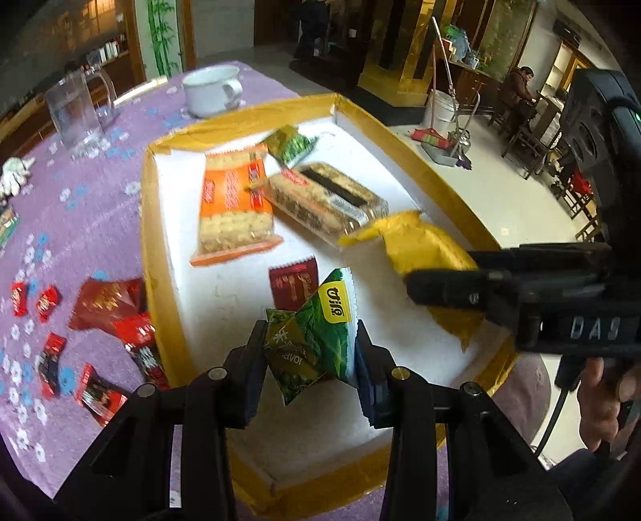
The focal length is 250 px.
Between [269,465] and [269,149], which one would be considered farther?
[269,149]

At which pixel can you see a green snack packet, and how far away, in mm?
(316,336), 98 mm

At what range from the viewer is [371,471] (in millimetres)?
93

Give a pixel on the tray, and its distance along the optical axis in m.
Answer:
[156, 256], 0.153 m

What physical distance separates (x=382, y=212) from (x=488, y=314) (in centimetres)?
12.1

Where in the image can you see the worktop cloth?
[80,209]

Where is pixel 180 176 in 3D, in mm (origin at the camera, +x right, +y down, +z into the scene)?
(-133, -91, 223)

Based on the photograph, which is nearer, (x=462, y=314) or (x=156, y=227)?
(x=462, y=314)

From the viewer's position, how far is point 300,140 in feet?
0.727

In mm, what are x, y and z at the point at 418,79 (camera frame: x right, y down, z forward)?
(895, -1490, 1445)

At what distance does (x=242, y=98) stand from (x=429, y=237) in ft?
1.245

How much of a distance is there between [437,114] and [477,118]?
5.743 feet

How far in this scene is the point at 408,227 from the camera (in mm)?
120

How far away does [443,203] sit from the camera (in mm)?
191

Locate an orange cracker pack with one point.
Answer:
(234, 209)

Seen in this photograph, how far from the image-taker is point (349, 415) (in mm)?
132

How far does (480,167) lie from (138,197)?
95.62 inches

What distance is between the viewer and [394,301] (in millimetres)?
170

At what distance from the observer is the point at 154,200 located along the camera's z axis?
0.182 meters

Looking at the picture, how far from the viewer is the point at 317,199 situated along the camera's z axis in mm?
169
